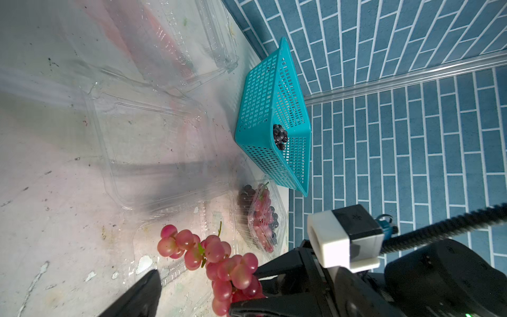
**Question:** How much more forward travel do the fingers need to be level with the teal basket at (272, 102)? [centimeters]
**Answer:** 27.7

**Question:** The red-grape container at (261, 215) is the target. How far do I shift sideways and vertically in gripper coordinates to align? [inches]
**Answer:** right 1.1 and down 6.3

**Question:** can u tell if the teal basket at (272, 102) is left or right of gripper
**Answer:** right

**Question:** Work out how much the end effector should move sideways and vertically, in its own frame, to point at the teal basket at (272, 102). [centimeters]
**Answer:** right 4.3 and up 4.2

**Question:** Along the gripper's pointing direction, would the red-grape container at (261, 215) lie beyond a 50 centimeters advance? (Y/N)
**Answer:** N

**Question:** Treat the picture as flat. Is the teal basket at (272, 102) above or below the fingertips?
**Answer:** above

